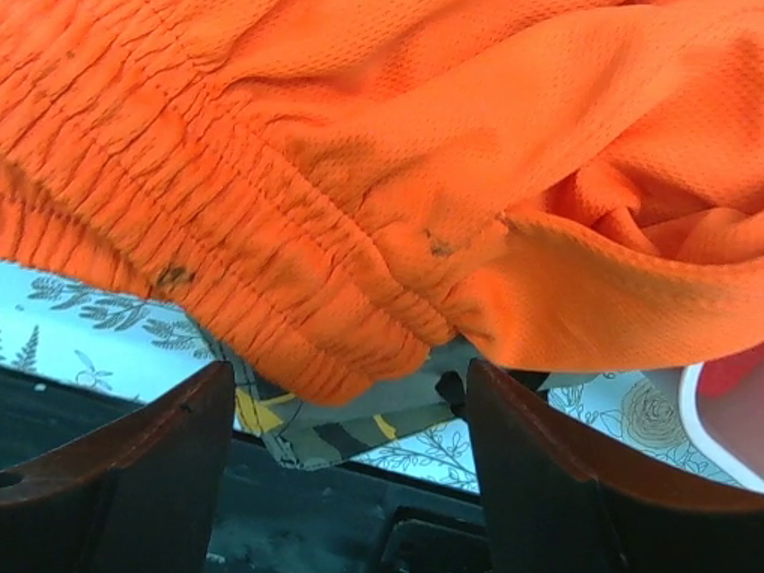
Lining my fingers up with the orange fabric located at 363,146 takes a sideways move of 0.3 centimetres to the right.
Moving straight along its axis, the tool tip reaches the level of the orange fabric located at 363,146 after 3.0 centimetres.
